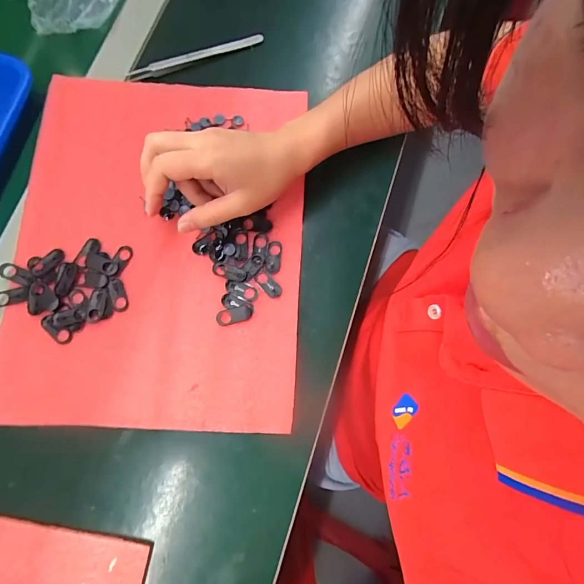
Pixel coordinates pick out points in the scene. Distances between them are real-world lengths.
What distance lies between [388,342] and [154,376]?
0.210m

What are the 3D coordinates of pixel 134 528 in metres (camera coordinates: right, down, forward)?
(-0.130, 0.194, 0.302)

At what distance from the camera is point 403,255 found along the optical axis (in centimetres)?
56.3

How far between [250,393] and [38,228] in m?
0.253

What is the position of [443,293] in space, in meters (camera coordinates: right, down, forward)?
(0.119, 0.001, 0.289)

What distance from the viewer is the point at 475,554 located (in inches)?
7.12

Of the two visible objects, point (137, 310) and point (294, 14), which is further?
point (294, 14)

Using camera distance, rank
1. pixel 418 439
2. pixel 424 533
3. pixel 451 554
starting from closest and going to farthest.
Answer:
pixel 451 554 < pixel 424 533 < pixel 418 439

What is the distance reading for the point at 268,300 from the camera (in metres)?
0.340

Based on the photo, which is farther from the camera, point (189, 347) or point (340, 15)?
point (340, 15)

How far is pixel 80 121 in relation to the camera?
0.365 m

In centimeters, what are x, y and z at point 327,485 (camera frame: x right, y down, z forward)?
(5.2, 28.0, 53.2)

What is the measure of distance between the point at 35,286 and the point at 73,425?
0.425ft

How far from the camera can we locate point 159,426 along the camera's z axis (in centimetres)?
31.5

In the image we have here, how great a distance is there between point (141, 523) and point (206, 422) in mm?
94

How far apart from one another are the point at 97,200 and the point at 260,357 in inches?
8.83

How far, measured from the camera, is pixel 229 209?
0.304m

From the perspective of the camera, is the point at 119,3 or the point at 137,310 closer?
the point at 137,310

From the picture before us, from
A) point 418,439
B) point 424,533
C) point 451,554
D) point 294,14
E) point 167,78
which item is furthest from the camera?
point 294,14

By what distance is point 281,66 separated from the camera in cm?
69.3

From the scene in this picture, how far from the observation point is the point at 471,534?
0.615ft

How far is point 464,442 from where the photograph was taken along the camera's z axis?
0.214 metres

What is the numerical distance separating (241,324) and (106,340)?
121 millimetres
